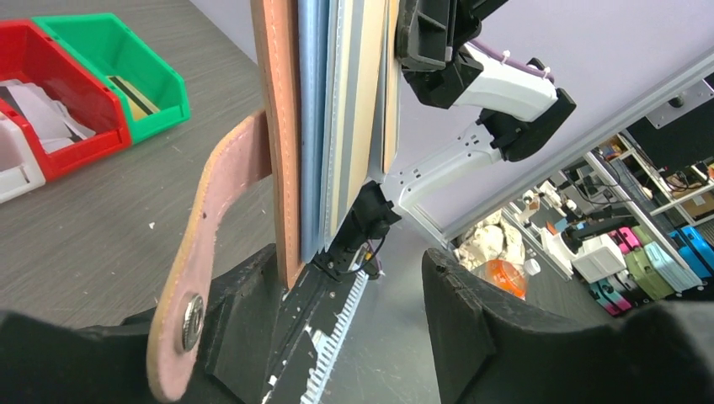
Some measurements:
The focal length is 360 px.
The spot at pixel (x=306, y=289) to the spot at pixel (x=302, y=333), how far in m? Tell me briefly. -> I get 0.075 m.
How far does the spot at pixel (x=78, y=246) lie from the point of view of this shot in m? Tell me briefly. -> Approximately 0.417 m.
Check if the spot at pixel (x=194, y=88) is closer to camera than the spot at pixel (x=302, y=333). -> No.
How far away from the viewer does the spot at pixel (x=499, y=200) sit in m? Tell me briefly. -> Depth: 0.896 m.
how far the spot at pixel (x=596, y=275) from the spot at pixel (x=628, y=305)
Give it in m. Tell me briefly. -> I'd say 0.564 m.
Can you measure the spot at pixel (x=194, y=88) to the spot at pixel (x=499, y=200) in m? Tell me briefly. -> Estimated: 0.725 m.
is the spot at pixel (x=596, y=275) further away than 11 m from cam -> No.
How much distance separates the camera from the spot at pixel (x=628, y=305) in m? Tell me briefly. -> Approximately 4.576 m.
